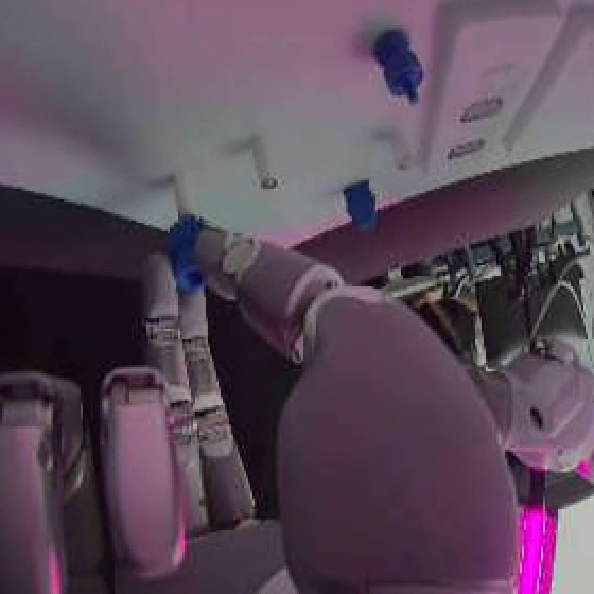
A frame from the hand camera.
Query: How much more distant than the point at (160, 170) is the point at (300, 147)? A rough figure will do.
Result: 1 inch.
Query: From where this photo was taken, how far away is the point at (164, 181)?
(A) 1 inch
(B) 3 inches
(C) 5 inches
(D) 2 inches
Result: C
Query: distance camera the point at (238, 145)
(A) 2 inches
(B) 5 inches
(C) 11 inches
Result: B
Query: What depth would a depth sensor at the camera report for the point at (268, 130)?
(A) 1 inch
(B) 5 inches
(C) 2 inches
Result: B
